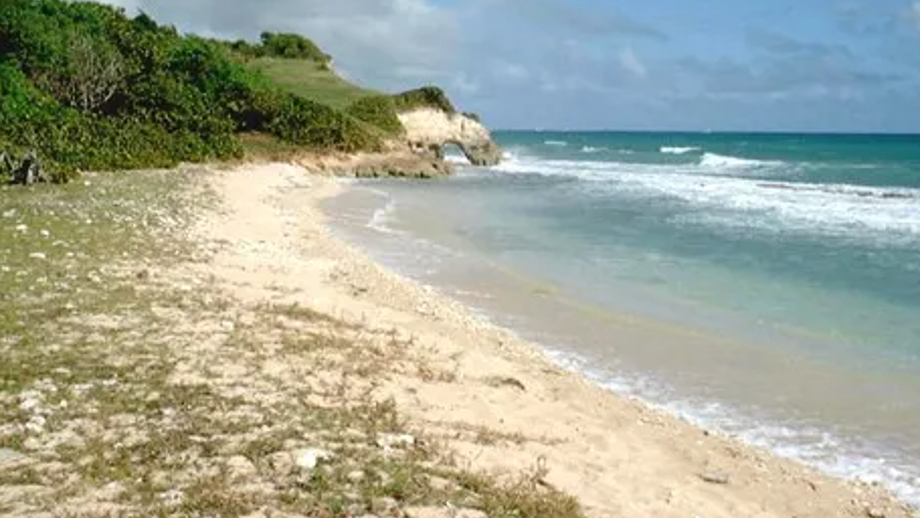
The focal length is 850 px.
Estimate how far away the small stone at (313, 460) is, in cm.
617.2
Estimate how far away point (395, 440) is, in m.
6.78
